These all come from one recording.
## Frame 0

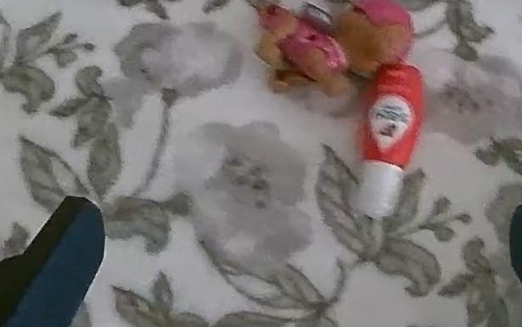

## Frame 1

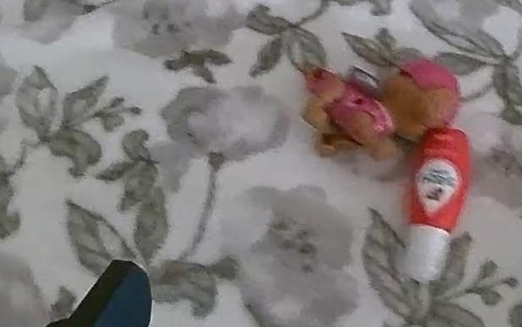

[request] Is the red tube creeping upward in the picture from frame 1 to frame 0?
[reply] yes
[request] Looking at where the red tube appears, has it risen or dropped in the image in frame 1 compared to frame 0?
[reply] dropped
